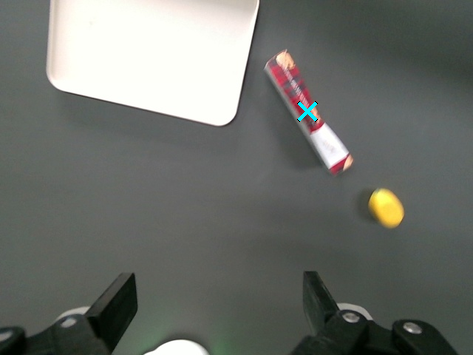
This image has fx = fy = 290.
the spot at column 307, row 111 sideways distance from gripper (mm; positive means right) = 134
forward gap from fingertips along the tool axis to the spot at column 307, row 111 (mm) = 361
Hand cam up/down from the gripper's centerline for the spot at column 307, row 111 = up
